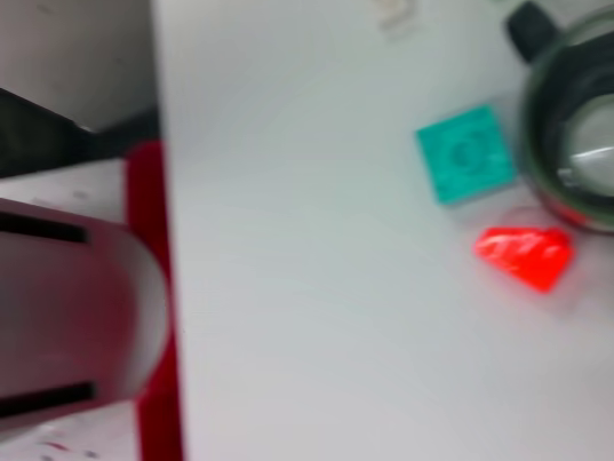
How wide does the teal block measure? Report lengths in meters. Answer in JSON. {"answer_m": 0.033}
Quick one: depth of the teal block? Report lengths in meters. Answer in JSON. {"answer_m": 0.280}
